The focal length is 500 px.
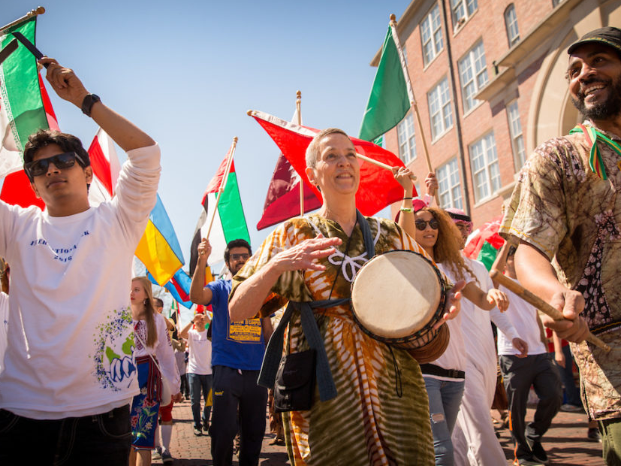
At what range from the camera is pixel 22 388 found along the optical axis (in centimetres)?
231

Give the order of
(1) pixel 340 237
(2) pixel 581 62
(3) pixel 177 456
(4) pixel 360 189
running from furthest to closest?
1. (3) pixel 177 456
2. (4) pixel 360 189
3. (1) pixel 340 237
4. (2) pixel 581 62

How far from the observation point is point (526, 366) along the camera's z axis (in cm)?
592

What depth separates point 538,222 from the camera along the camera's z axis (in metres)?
2.04

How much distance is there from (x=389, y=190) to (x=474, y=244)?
7.90 ft

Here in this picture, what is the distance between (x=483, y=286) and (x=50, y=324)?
3699 mm

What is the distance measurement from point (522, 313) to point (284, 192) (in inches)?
147

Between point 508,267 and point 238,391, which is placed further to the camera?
point 508,267

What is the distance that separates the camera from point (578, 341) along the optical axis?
1656 mm

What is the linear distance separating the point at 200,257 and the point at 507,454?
464 centimetres

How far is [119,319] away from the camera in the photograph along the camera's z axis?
8.40 feet

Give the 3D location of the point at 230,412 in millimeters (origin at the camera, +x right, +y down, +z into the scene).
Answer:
(-772, 1730, 4895)

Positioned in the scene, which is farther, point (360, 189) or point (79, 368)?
point (360, 189)

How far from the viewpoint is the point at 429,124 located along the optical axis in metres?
24.7

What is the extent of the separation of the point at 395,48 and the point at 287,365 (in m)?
5.88

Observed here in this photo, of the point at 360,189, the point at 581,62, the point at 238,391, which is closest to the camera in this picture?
the point at 581,62

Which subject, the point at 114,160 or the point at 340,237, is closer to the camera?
the point at 340,237

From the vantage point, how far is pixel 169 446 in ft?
26.4

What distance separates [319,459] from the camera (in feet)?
7.50

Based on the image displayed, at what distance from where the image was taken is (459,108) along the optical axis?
21.6m

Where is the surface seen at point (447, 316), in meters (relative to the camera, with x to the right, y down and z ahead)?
(0.64, 0.39, 2.31)

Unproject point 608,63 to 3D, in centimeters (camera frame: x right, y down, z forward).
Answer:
(136, -77, 223)

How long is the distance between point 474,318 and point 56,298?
11.3ft
